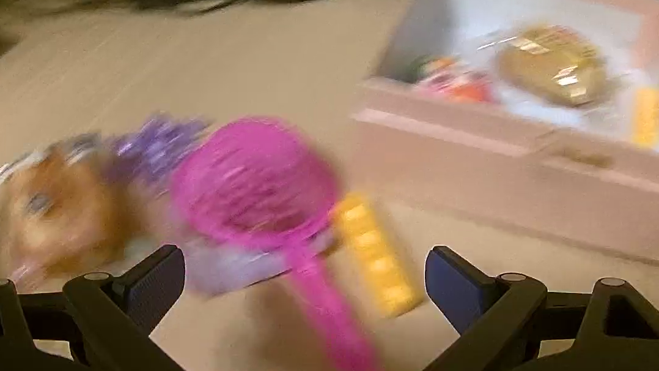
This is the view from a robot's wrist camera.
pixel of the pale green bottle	No pale green bottle in view.
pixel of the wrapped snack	550,65
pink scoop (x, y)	254,188
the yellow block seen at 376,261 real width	1.7 centimetres.
